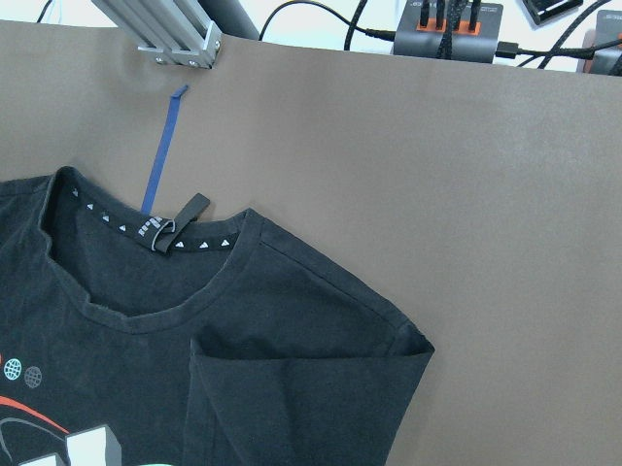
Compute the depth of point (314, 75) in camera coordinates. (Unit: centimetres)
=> Roughly 36.9 centimeters from the viewpoint.
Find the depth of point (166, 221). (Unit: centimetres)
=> Somewhere near 36.3 centimeters.
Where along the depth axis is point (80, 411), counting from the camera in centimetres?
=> 36.4 centimeters or so.
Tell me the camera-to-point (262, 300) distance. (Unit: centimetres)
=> Estimated at 34.5 centimeters.
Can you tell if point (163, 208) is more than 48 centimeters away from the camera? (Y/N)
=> N
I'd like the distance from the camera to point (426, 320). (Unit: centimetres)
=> Maybe 32.0 centimeters.
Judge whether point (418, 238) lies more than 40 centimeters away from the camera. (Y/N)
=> N
